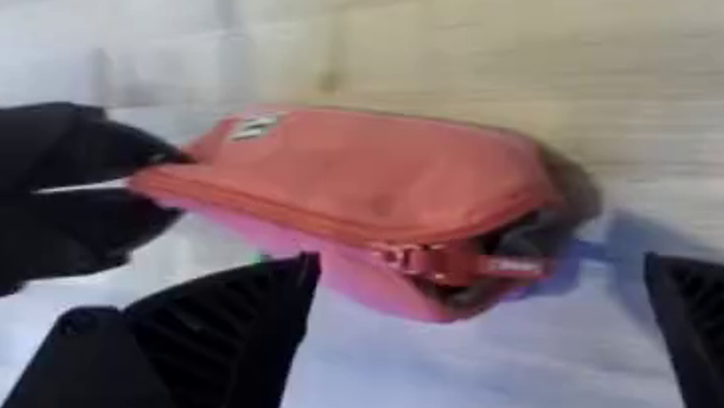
Which one's further back, pixel <675, 211> or pixel <313, 371>? Pixel <313, 371>.
Who's closer to the camera, pixel <522, 265> or pixel <84, 202>? Pixel <522, 265>.
Where along the depth axis is pixel <663, 36>, counting from the camera? 11.7 inches.
Work out how far pixel <641, 110> is from the camera's viewpoint. 12.0 inches.
how about pixel <366, 172>, is it farther than 7 inches from the camera Yes.
